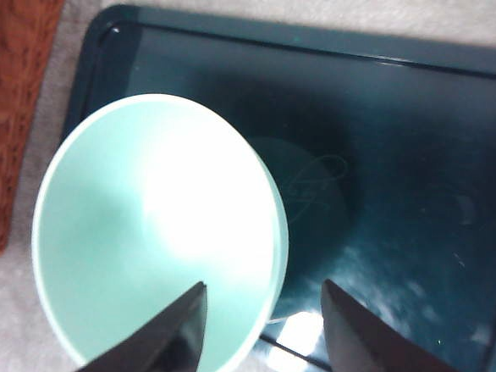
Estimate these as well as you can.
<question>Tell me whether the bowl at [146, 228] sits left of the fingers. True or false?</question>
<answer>True.</answer>
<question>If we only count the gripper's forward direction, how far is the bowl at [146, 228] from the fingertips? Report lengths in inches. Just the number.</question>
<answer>3.3</answer>
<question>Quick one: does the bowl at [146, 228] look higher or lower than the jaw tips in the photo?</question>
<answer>Higher.</answer>
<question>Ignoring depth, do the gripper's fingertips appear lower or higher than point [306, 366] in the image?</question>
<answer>Higher.</answer>
